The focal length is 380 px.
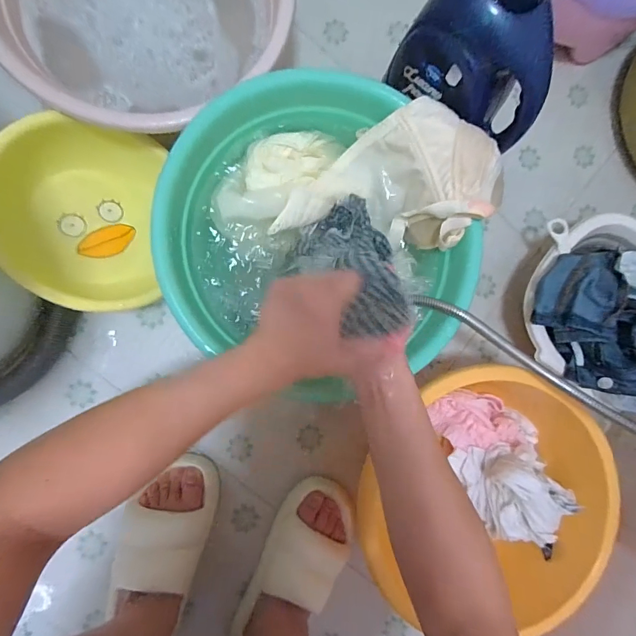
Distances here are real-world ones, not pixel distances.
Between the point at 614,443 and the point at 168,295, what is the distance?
2.377 ft

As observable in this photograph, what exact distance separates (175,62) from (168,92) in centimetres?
3.8

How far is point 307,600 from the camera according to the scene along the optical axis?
0.49m

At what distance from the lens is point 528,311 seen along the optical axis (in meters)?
0.55

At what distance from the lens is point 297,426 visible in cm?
58.0

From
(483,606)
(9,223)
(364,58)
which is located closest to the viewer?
(483,606)

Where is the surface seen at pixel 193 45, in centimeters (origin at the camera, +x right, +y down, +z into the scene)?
(-16.3, -35.6, 49.4)

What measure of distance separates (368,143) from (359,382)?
0.31m

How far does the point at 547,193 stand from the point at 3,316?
84.0cm

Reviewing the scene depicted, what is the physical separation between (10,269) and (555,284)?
675 millimetres

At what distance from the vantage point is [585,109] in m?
0.67

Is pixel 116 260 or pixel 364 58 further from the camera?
pixel 364 58

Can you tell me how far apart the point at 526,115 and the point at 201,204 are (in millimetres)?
410

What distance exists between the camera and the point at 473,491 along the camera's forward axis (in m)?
0.53

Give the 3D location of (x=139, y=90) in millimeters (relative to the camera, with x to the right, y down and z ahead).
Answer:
(-231, -295, 490)

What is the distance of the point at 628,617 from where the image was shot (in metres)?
0.49

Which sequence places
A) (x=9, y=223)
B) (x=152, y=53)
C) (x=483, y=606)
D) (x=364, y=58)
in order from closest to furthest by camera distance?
1. (x=483, y=606)
2. (x=9, y=223)
3. (x=152, y=53)
4. (x=364, y=58)

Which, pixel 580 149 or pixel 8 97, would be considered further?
pixel 580 149

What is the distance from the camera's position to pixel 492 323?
2.050 feet

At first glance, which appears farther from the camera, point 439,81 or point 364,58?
point 364,58

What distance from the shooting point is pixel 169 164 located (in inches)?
16.27

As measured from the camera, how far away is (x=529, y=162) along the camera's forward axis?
2.100 ft

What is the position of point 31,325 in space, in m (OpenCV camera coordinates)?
(-0.394, 0.011, 0.520)
